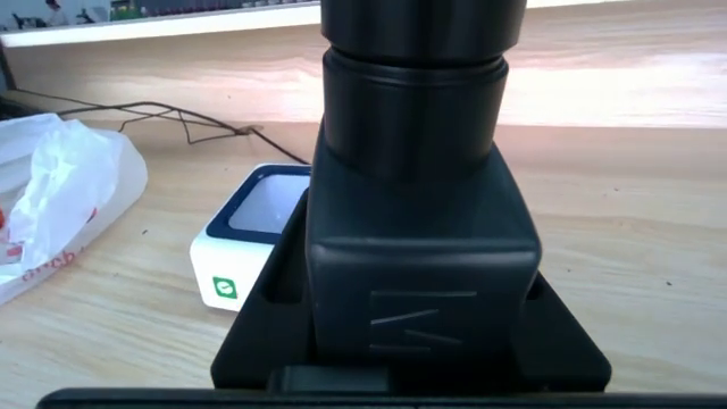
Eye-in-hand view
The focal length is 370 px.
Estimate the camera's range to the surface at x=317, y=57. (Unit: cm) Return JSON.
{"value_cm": 53.9}

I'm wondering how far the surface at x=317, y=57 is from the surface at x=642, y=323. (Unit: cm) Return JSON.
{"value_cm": 48.5}

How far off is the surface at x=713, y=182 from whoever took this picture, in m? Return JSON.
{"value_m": 0.339}

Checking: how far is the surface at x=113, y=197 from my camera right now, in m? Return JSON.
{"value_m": 0.380}

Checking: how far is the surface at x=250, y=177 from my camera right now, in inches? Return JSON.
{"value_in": 12.0}

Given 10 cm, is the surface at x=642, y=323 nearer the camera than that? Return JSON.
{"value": false}

